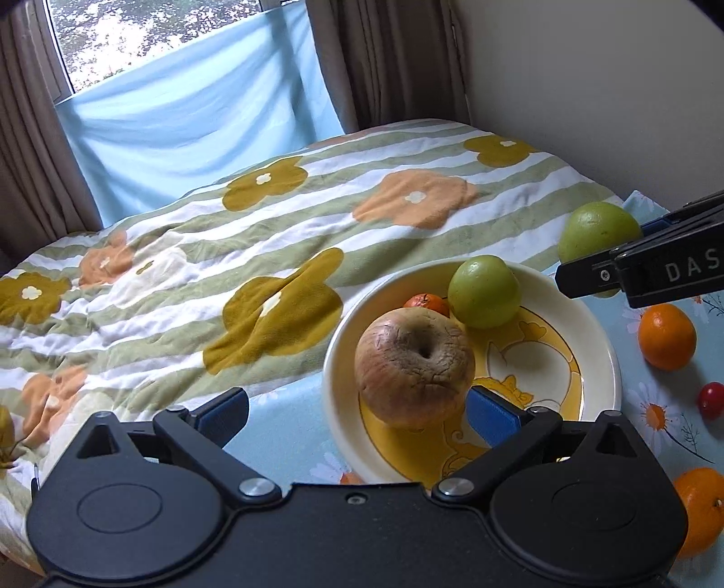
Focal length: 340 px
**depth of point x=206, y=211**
87.0 centimeters

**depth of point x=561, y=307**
22.4 centimeters

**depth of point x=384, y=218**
69.1 centimeters

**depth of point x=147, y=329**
62.4 centimeters

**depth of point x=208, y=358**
53.2 centimeters

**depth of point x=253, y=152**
126.1 centimeters

